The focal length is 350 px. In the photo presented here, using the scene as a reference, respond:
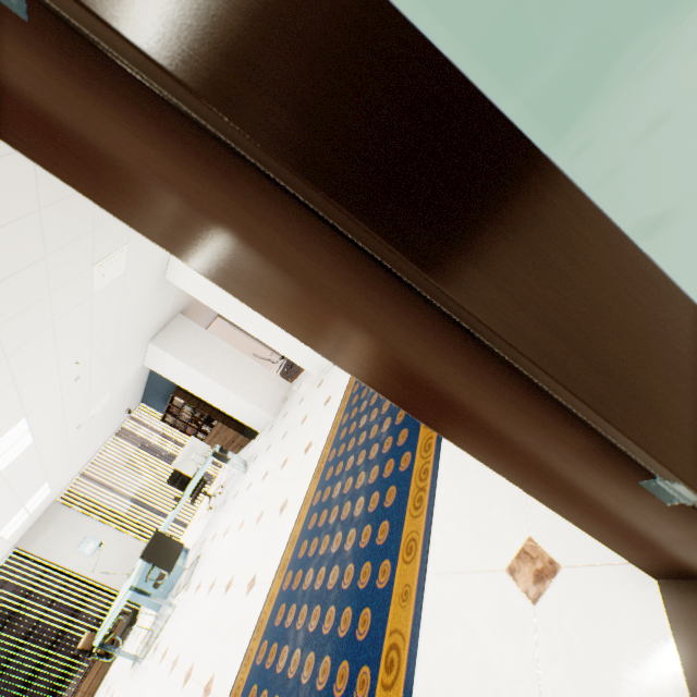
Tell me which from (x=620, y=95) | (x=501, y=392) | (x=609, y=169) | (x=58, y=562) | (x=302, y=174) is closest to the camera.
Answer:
(x=302, y=174)

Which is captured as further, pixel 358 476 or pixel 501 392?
pixel 358 476

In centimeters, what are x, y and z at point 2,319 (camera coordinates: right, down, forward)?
(-282, -24, 284)

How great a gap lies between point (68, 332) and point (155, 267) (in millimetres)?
1491

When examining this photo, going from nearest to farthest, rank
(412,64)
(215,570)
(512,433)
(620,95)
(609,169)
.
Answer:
(412,64) → (512,433) → (609,169) → (620,95) → (215,570)

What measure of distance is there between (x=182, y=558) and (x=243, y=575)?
420cm

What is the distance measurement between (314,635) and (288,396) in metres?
6.06

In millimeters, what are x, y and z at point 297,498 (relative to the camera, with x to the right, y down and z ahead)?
(-526, 1555, 3619)

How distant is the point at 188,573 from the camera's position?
5938 millimetres

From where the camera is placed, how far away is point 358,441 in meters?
3.12

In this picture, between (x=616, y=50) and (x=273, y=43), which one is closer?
(x=273, y=43)

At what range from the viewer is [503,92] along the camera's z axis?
2.87 meters

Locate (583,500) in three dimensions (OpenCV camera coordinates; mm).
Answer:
(530, 343, 787)

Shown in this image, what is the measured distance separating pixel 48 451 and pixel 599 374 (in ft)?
24.9

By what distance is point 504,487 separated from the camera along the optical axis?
60.2 inches

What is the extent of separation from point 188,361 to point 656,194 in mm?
7411

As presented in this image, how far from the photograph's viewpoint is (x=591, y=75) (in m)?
2.95

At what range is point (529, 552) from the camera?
4.17 feet

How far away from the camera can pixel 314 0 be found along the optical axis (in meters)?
0.47

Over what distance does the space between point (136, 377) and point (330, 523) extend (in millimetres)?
6986

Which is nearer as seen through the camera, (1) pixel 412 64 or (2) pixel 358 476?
(1) pixel 412 64

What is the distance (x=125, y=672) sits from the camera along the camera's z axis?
561 centimetres

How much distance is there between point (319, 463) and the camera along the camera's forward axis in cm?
365
